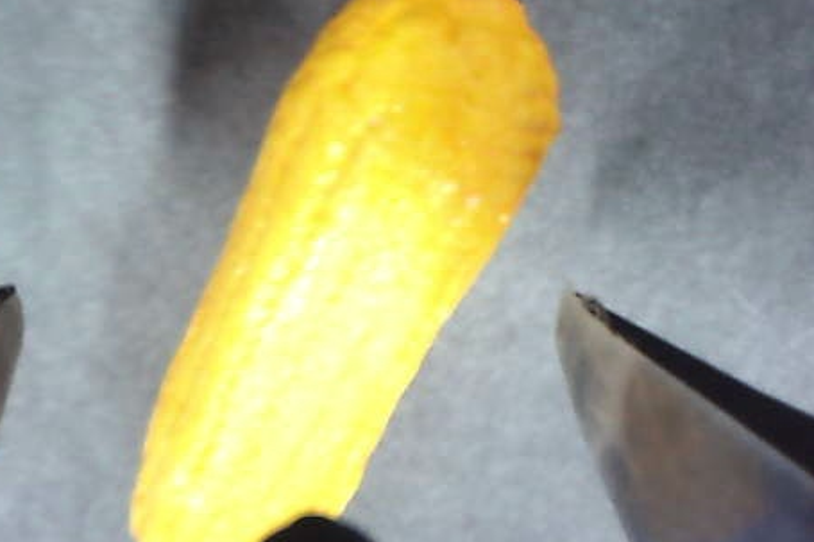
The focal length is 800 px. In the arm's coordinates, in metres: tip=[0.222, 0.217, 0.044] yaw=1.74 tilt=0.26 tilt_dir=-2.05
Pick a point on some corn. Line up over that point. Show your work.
Corn: at (351, 274)
Spot straight below the gripper: (303, 308)
Gap right in the image ≈ 0.009 m
Gap up in the image ≈ 0.009 m
Image right, in the arm's axes = (cos(yaw), sin(yaw)) = (cos(1.74), sin(1.74)) = (-0.168, 0.986)
Image up, in the arm's axes = (-sin(yaw), cos(yaw)) = (-0.986, -0.168)
Move = gap right × image right + gap up × image up = 0.009 × (-0.168, 0.986) + 0.009 × (-0.986, -0.168) = (-0.010, 0.007) m
Goal = tip + move = (0.222, 0.217) + (-0.010, 0.007) = (0.212, 0.224) m
Distance to move = √((-0.010)² + 0.007²) = 0.012 m
Lined up to begin with (within 0.02 m)? 0.012 < 0.02, so yes
